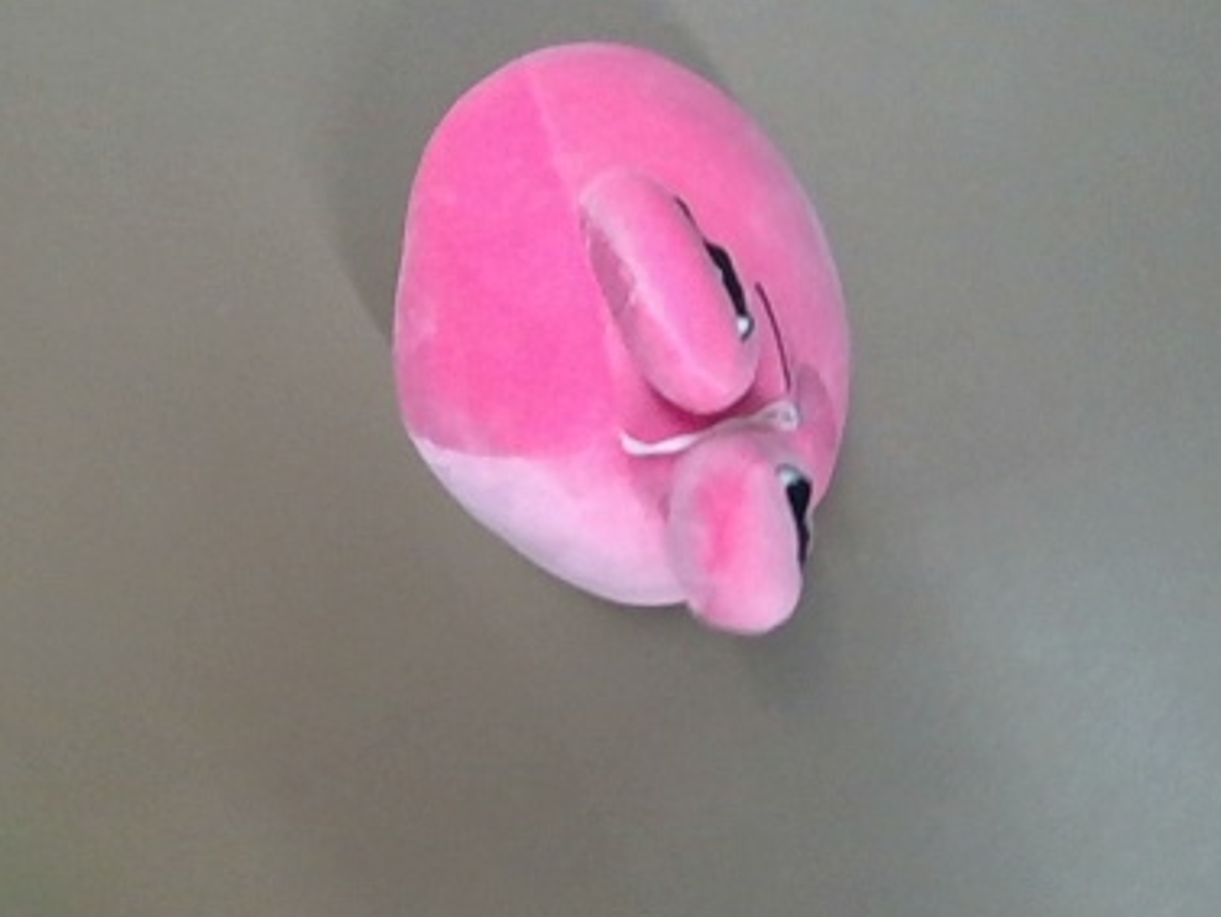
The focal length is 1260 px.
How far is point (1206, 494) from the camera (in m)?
0.463
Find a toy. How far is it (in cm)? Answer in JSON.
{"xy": [620, 325], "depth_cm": 30.6}
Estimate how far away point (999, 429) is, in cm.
46.8
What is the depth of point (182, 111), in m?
0.479
